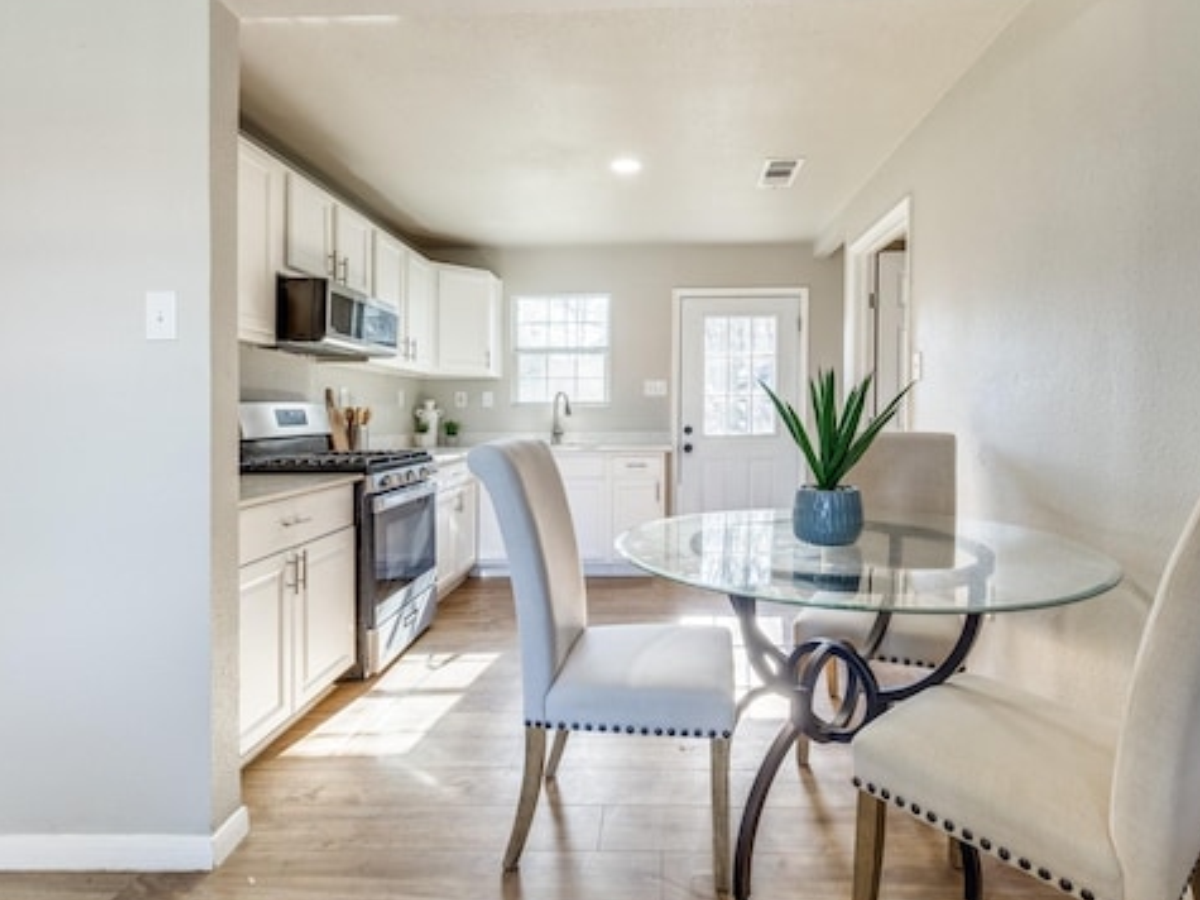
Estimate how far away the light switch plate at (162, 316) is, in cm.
151.7
